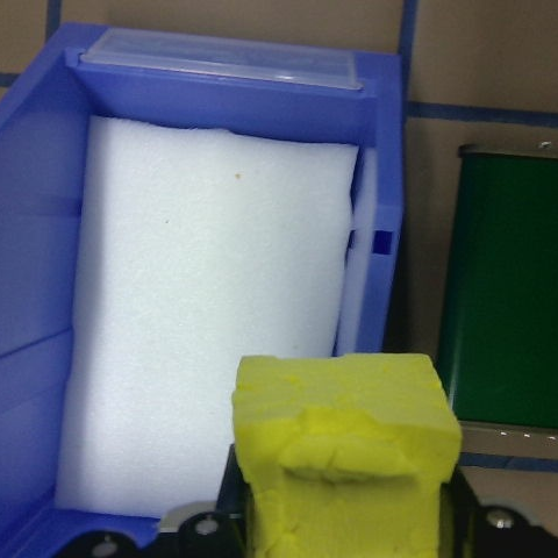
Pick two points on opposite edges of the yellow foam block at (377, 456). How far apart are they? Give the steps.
Actual size ≈ 5.2 cm
Edges: (237, 456), (457, 456)
Size in pixels = 457 − 237 = 220 px
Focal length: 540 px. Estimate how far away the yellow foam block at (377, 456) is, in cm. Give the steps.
Depth = focal length × actual size / size in pixels = 540 × 5.2 / 220 = 12.8 cm
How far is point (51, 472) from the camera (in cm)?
35.3
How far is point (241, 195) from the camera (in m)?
0.344
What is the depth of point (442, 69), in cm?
34.7
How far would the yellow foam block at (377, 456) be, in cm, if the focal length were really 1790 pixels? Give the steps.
Depth = focal length × actual size / size in pixels = 1790 × 5.2 / 220 = 42.3 cm
